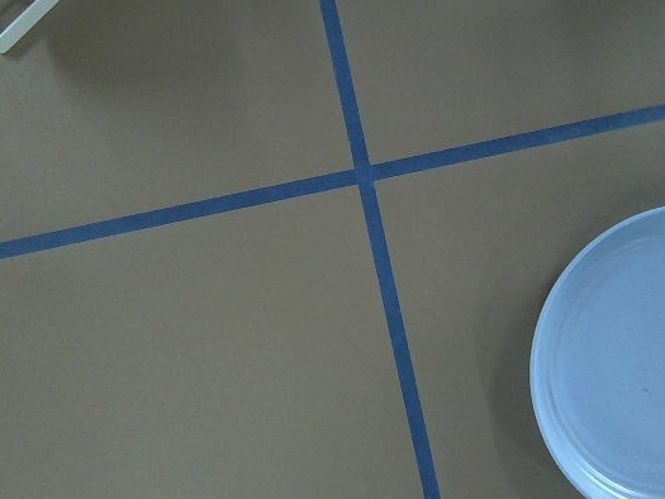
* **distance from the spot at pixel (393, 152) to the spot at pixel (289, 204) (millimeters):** 73
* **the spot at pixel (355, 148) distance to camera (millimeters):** 371
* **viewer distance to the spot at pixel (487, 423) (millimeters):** 369
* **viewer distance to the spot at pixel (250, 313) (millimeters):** 372
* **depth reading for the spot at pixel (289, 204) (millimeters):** 371
